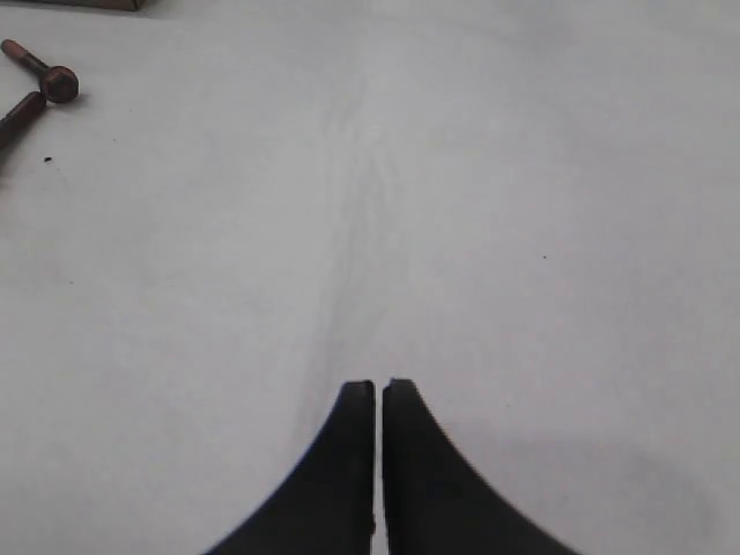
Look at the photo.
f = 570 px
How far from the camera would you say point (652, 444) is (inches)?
About 8.5 in from the camera.
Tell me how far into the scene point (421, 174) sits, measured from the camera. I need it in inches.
12.0 in.
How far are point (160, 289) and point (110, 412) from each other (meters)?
approx 0.055 m
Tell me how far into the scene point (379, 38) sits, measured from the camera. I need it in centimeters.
Point (379, 38) sits about 39.1 cm away.
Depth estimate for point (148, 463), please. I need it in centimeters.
Depth: 19.6 cm.
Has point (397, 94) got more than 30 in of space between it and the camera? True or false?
false
